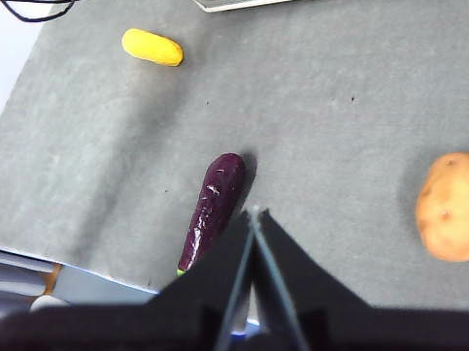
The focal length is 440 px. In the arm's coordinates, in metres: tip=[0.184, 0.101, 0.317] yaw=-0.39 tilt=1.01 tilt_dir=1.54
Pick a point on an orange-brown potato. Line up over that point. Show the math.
Orange-brown potato: at (461, 206)
Where the gripper would land: (435, 336)
Gap right in the image ≈ 0.047 m
Gap up in the image ≈ 0.085 m
Image right, in the arm's axes = (cos(yaw), sin(yaw)) = (cos(-0.39), sin(-0.39)) = (0.925, -0.380)
Image up, in the arm's axes = (-sin(yaw), cos(yaw)) = (0.380, 0.925)
Move = gap right × image right + gap up × image up = 0.047 × (0.925, -0.380) + 0.085 × (0.380, 0.925) = (0.076, 0.061) m
New position = tip + move = (0.184, 0.101) + (0.076, 0.061) = (0.260, 0.162) m
Length of the move = √(0.076² + 0.061²) = 0.097 m
Lined up before the move (within 0.02 m)? 0.097 ≥ 0.02, so no
